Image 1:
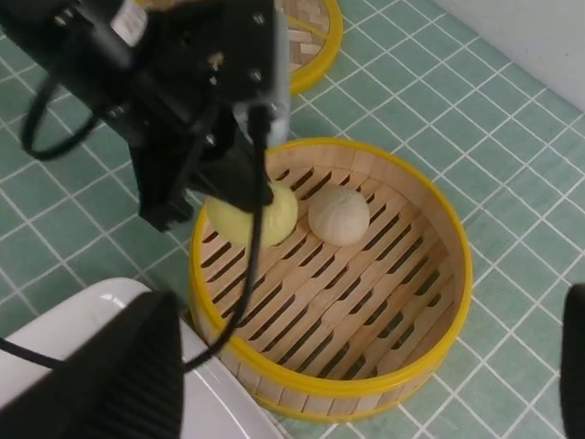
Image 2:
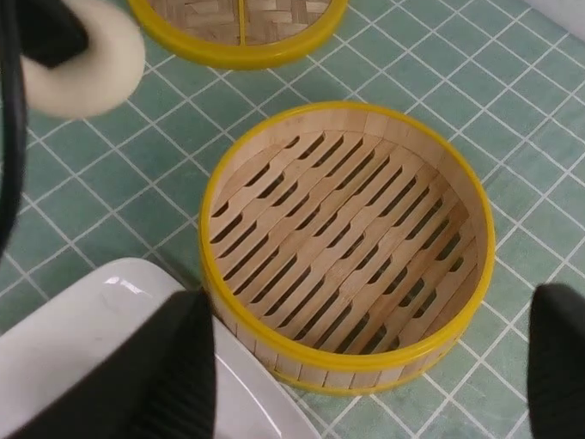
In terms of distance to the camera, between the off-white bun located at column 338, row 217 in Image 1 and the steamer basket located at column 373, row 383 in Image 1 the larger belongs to the off-white bun.
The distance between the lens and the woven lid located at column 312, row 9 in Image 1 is 838 millimeters.
